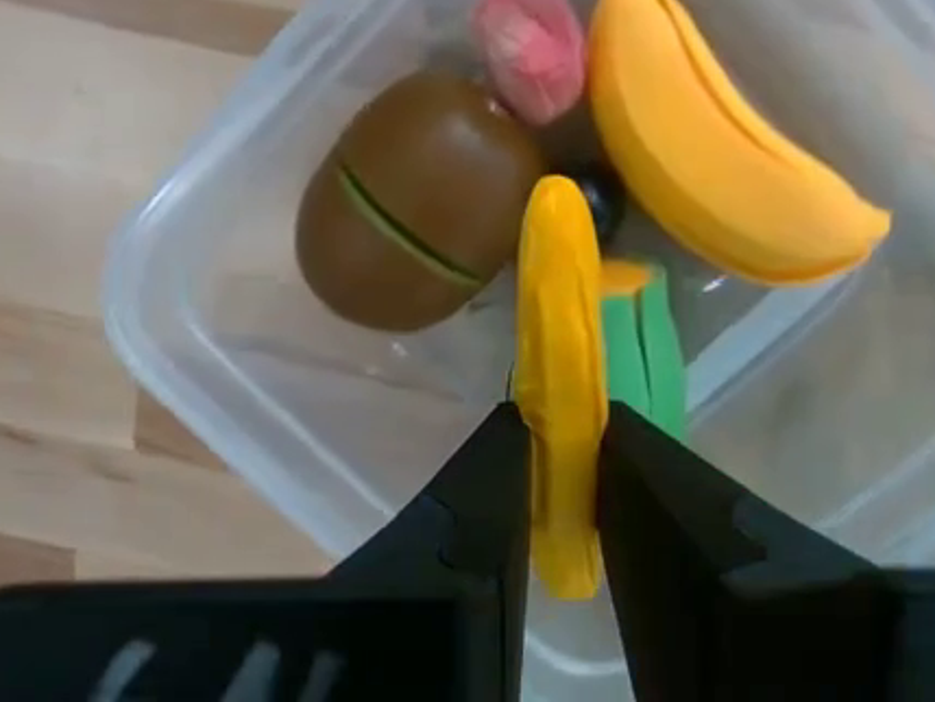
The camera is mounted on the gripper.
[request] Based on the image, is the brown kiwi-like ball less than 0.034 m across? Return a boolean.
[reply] False
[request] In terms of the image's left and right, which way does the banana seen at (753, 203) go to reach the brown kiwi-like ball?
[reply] Left.
